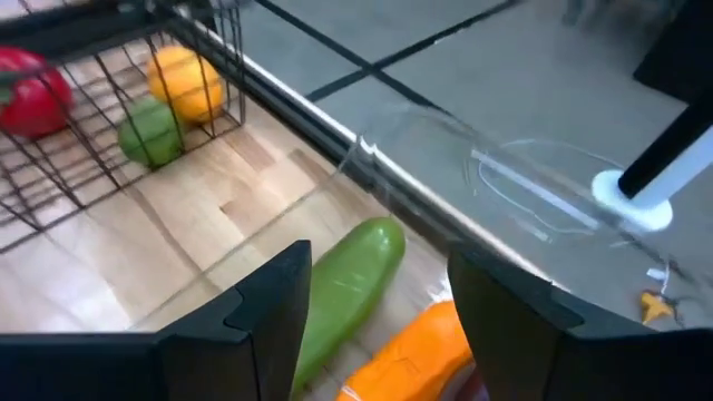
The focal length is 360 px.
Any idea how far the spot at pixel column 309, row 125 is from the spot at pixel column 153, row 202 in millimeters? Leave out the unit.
140
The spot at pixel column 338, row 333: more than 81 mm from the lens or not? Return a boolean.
true
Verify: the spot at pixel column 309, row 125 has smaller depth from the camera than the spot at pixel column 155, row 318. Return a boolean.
false
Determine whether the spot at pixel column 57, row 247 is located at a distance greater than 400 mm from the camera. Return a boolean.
false
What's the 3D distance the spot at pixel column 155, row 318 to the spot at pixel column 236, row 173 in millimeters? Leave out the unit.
126
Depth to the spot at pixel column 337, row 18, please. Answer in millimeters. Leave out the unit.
2210
